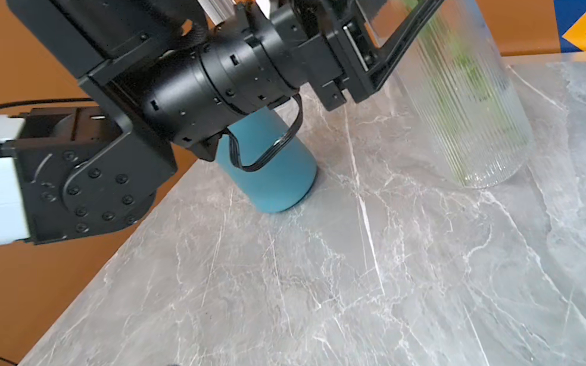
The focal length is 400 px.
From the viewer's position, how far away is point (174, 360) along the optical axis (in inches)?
19.27

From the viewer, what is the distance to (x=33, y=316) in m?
0.75

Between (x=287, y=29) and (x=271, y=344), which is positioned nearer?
(x=287, y=29)

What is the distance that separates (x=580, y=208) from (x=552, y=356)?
0.404 ft

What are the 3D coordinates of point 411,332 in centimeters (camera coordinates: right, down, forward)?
(10.3, 11.9, 33.5)

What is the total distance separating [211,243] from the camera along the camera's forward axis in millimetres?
591

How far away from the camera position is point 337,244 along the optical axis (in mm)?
451

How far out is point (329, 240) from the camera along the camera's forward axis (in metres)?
0.46

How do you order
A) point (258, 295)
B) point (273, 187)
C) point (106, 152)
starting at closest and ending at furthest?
point (106, 152) → point (258, 295) → point (273, 187)

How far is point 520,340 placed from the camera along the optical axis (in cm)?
27.7

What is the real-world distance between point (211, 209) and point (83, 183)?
1.286 ft

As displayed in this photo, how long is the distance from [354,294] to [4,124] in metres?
0.29

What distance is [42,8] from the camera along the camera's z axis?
0.23 m

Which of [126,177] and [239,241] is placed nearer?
[126,177]

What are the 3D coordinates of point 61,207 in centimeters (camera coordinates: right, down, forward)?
(-12.5, 1.1, 26.4)

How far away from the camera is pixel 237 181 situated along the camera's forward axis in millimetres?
521

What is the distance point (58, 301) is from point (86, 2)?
0.65 metres
